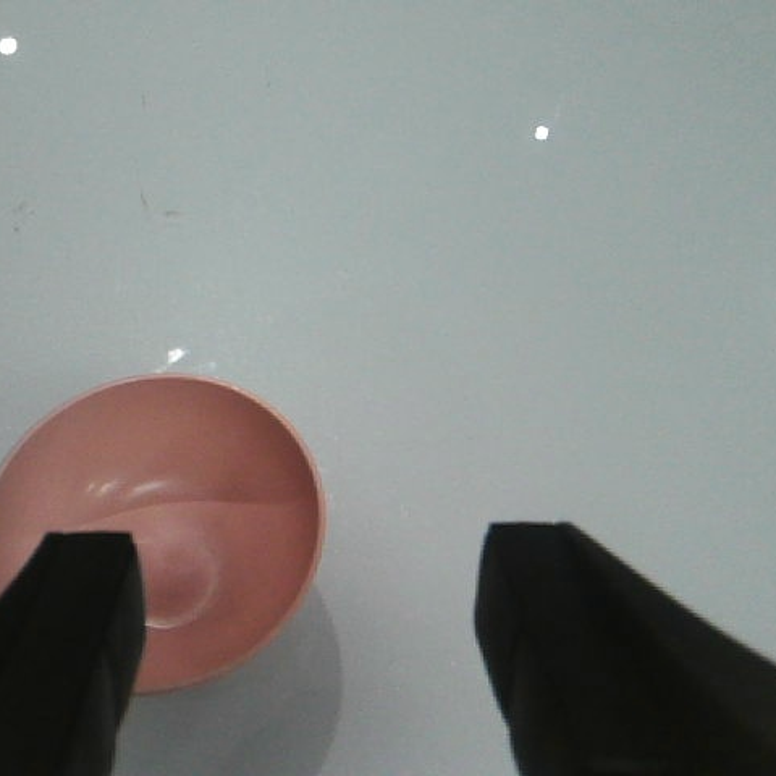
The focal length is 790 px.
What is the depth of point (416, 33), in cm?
61.7
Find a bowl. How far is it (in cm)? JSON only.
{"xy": [183, 461], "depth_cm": 36.8}
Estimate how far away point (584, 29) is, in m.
0.62
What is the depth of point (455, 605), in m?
0.35
